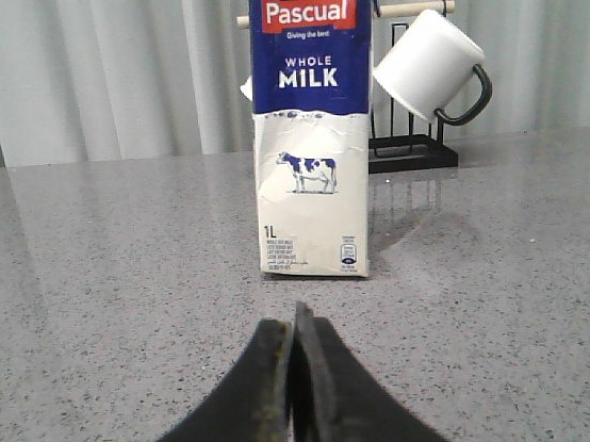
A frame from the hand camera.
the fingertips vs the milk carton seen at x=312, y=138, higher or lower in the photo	Lower
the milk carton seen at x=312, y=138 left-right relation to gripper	Right
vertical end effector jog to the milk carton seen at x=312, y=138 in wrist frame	1.3 centimeters up
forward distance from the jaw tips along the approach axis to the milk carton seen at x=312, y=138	22.6 centimeters
